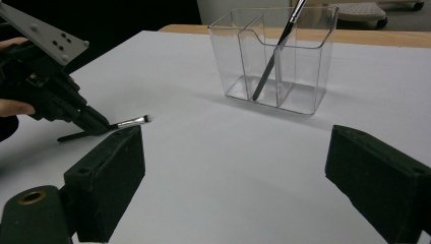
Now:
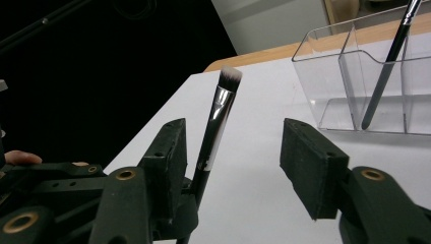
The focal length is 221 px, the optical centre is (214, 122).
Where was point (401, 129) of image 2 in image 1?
[275, 104]
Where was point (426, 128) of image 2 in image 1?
[289, 105]
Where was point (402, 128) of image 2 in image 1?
[275, 104]
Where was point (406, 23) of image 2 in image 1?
[291, 21]
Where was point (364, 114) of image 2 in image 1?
[255, 89]
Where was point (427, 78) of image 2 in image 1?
[288, 64]
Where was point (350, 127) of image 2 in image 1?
[245, 97]
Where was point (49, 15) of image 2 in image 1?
out of view
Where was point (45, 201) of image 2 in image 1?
out of view
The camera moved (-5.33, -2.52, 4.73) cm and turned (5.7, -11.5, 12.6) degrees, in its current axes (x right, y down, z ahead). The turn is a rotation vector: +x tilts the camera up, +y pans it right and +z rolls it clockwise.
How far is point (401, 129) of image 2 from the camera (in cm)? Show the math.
Match in image 1: (275, 104)
Lens distortion: small
Without the rotation = (275, 104) rotated by (-5.7, 11.5, -12.6) degrees = (322, 106)
Disparity in x = 322 - 401 = -79 px
Pixels from centre = 322 - 214 = 108 px
Depth = (focal length * move right - pixels from centre * move ahead) / disparity = (221 * (-5.33) - 108 * 4.73) / (-79) = (-1177.93 - 510.84) / (-79) = -1688.77 / (-79) = 21.4 cm
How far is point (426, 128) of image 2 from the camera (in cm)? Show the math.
Match in image 1: (289, 105)
Lens distortion: small
Without the rotation = (289, 105) rotated by (-5.7, 11.5, -12.6) degrees = (338, 104)
Disparity in x = 338 - 426 = -88 px
Pixels from centre = 338 - 214 = 124 px
Depth = (focal length * move right - pixels from centre * move ahead) / disparity = (221 * (-5.33) - 124 * 4.73) / (-88) = (-1177.93 - 586.52) / (-88) = -1764.45 / (-88) = 20.1 cm
